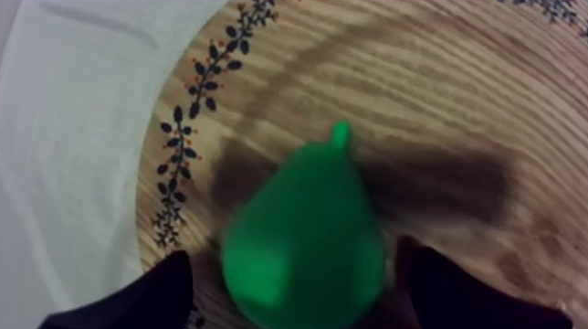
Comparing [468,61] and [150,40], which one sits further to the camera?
[150,40]

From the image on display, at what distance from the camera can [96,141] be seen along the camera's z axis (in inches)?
9.29

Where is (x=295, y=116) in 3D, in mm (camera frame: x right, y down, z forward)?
(1, -25, 185)

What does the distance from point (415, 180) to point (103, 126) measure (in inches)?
8.46

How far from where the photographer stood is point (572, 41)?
136 millimetres

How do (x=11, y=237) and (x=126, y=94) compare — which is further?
(x=11, y=237)

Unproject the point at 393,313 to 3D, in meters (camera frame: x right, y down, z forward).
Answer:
(0.055, 0.082, 0.178)

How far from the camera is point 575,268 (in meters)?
0.144

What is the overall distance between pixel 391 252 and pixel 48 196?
27.9 centimetres

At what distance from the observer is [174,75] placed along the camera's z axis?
0.200 metres

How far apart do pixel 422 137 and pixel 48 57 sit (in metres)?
0.309

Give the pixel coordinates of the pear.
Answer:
(304, 238)

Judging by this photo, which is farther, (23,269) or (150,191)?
(23,269)

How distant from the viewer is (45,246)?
262 mm

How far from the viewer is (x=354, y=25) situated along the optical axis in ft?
0.564

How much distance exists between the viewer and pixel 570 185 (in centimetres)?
14.4

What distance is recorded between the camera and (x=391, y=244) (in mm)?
176

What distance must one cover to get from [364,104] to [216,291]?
139 millimetres
